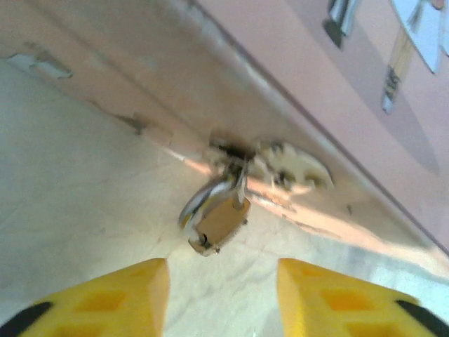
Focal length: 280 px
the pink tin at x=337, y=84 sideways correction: Right 2.1 cm
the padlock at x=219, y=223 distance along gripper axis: 2.3 cm
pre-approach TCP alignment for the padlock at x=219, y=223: Left 0.1 cm, then up 0.4 cm
